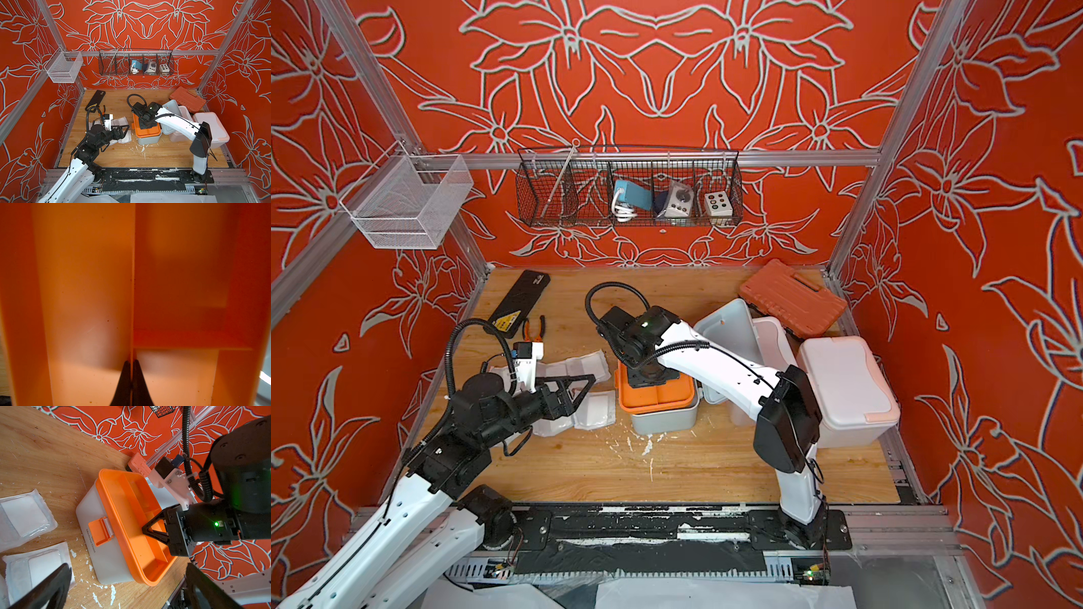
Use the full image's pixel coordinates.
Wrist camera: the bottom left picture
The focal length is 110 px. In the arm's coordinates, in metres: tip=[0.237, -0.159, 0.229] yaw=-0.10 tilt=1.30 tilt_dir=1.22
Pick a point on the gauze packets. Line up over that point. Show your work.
Gauze packets: at (22, 518)
Going straight down, the gripper lands at: (54, 593)
Gap right in the picture ≈ -0.106 m
Gap up in the picture ≈ 0.107 m
Picture right, in the arm's axes = (cos(yaw), sin(yaw)) = (cos(-0.10), sin(-0.10)) = (0.995, -0.100)
Picture up, in the arm's axes = (-sin(yaw), cos(yaw)) = (0.100, 0.995)
Move = gap right × picture right + gap up × picture up = -0.106 × (0.995, -0.100) + 0.107 × (0.100, 0.995) = (-0.095, 0.117) m
Target = tip + move = (0.237, -0.159) + (-0.095, 0.117) = (0.142, -0.042) m
Distance to move = √((-0.095)² + 0.117²) = 0.151 m
Already lined up (within 0.02 m)? 0.151 ≥ 0.02, so no
